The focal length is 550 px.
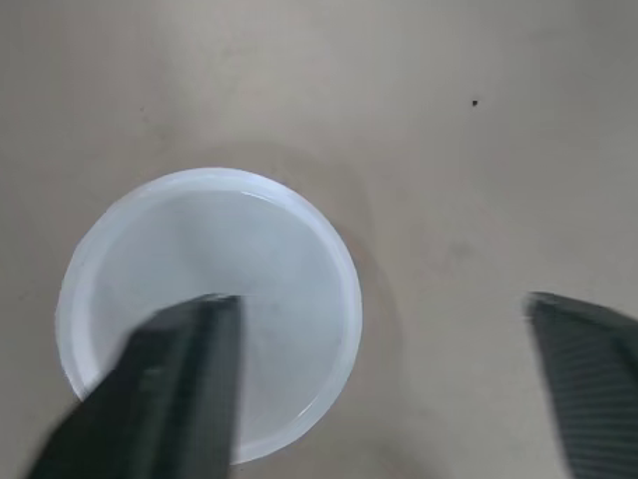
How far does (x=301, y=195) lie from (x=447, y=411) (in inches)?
2.31

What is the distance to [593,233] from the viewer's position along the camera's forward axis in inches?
4.97

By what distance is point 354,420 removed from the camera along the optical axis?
11.8 centimetres

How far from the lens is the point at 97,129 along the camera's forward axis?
0.439ft

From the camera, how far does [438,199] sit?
0.423ft

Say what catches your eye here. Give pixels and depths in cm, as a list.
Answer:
- larger-looking lid (276, 259): 12.1 cm

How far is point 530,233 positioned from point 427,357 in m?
0.04

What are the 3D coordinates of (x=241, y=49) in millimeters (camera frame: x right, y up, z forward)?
(-19, 47, 137)

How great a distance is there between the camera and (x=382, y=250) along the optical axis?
0.415 feet

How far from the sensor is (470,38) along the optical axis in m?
0.14

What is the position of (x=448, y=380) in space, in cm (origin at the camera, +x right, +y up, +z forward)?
(2.9, -3.1, 12.1)

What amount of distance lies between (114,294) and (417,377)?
2.72 inches

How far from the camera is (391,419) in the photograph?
11.9 centimetres

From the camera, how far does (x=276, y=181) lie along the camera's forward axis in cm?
13.0

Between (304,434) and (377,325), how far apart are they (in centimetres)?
2.8
